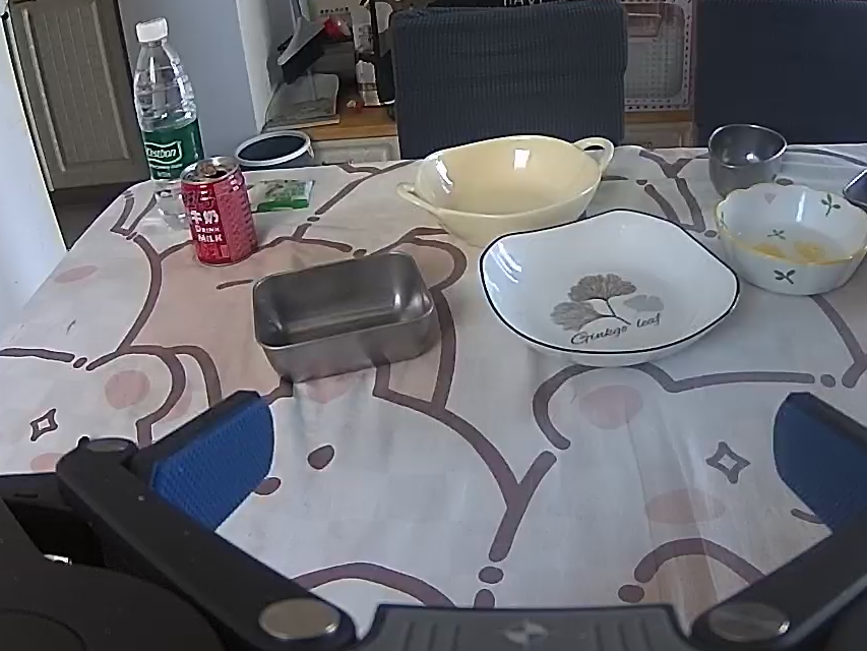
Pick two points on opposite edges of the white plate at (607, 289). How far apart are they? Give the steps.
Actual size ≈ 19.4 cm
Edge pixels: (499, 316), (722, 263)
Apparent size = √((722 - 499)² + (316 - 263)²) = 229 px
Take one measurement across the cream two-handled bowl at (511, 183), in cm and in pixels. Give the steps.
Actual size ≈ 19.2 cm
Edge pixels: (419, 207), (606, 166)
Apparent size = √((606 - 419)² + (207 - 166)²) = 191 px
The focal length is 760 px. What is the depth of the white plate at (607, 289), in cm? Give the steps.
Depth = focal length × actual size / apparent size = 760 × 19.4 / 229 = 64.4 cm
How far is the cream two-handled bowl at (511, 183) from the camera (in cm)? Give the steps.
Depth = focal length × actual size / apparent size = 760 × 19.2 / 191 = 76.4 cm
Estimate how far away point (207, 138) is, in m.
2.472
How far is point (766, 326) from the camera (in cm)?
60.2
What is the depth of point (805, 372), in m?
0.546
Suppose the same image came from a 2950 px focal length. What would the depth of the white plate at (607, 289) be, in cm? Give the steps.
Depth = focal length × actual size / apparent size = 2950 × 19.4 / 229 = 249.9 cm
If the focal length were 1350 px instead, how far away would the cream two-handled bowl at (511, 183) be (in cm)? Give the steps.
Depth = focal length × actual size / apparent size = 1350 × 19.2 / 191 = 135.7 cm
